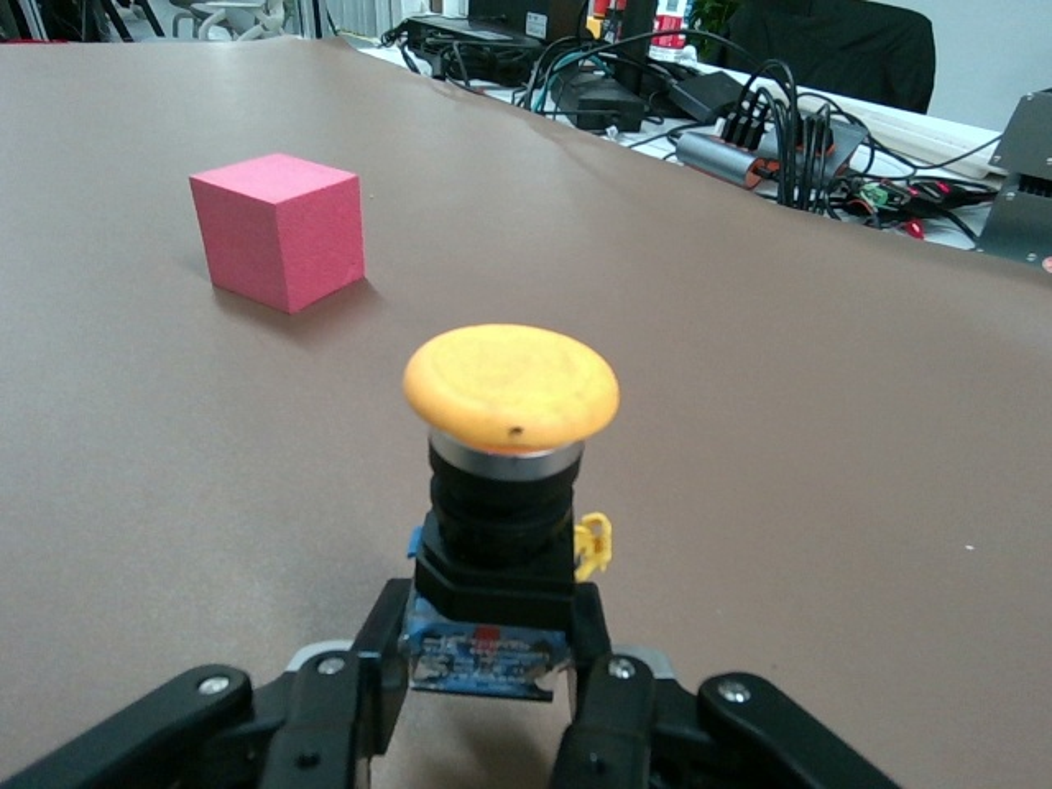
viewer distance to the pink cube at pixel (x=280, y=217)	30.0 cm.
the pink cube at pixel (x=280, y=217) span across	8.1 cm.
